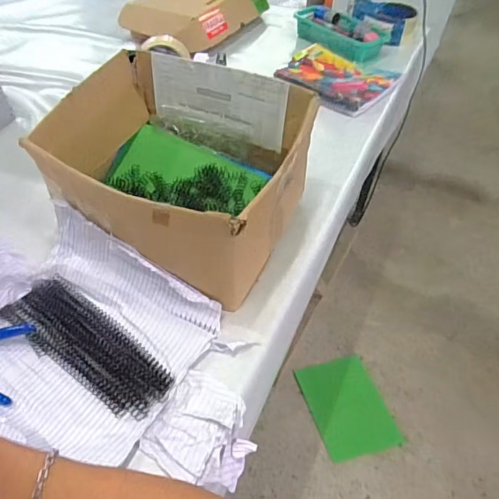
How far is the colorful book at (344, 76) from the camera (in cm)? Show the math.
Edge pixels: (275, 72), (400, 75)
Real size ≈ 24.2 cm
Size in pixels = √((400 - 275)² + (75 - 72)²) = 125 px
Focal length ≈ 440 px
Depth = focal length · real size / size in pixels = 440 · 24.2 / 125 = 85.2 cm
